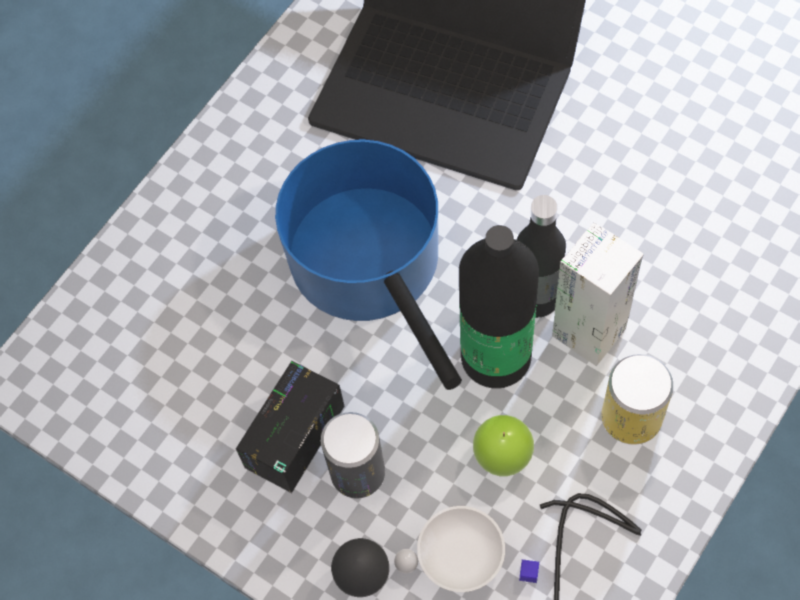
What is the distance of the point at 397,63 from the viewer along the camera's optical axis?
192.2cm

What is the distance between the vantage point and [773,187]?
182.4cm

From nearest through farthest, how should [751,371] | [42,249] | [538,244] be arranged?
1. [538,244]
2. [751,371]
3. [42,249]

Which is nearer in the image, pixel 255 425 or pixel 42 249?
pixel 255 425

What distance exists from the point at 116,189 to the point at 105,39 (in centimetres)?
34.1

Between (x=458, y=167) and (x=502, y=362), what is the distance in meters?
0.32

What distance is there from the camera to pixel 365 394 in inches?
68.00

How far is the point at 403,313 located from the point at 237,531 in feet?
1.07

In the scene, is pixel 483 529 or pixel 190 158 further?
pixel 190 158

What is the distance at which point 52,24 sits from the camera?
274.5cm

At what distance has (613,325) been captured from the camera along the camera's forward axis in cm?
166.3

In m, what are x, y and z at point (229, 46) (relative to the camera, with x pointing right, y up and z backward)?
(-0.328, 0.488, -2.701)

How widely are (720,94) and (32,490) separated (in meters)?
1.28

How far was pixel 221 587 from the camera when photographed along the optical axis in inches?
88.35

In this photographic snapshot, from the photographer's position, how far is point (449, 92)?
189.7 centimetres

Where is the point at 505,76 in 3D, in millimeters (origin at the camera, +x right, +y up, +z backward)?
(143, 304, -1905)

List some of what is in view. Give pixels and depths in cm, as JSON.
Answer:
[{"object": "bowl", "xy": [461, 548], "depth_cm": 163.3}, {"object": "box", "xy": [595, 293], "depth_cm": 156.7}]

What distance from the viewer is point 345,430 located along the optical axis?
1.58m
